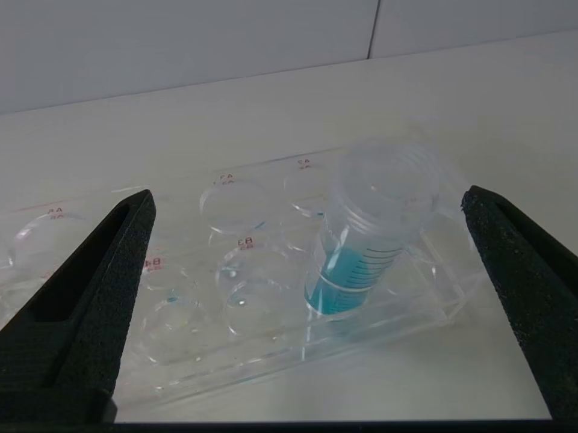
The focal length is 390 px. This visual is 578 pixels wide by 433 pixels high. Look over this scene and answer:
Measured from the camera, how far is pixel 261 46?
333mm

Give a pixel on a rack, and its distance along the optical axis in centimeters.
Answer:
[236, 355], 20.0 centimeters

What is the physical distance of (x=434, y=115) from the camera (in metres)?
0.33

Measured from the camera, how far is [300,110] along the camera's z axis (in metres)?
0.33

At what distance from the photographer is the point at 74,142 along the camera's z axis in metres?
0.29

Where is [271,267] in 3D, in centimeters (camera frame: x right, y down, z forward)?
(-1.1, 3.0, 23.1)

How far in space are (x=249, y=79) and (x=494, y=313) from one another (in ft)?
0.89

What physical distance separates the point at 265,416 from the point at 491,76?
0.36 m

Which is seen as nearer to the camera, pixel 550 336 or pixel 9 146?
pixel 550 336

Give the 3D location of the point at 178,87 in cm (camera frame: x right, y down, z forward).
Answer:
(-9.8, -11.4, 33.9)

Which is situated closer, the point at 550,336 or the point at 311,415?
the point at 550,336

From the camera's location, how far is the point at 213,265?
23.0 centimetres

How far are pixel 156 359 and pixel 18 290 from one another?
9.3 cm

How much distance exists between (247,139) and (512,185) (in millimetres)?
198

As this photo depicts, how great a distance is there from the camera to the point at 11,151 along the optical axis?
0.935 ft

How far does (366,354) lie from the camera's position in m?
0.20

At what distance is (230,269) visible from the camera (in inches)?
9.00

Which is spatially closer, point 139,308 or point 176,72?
point 139,308
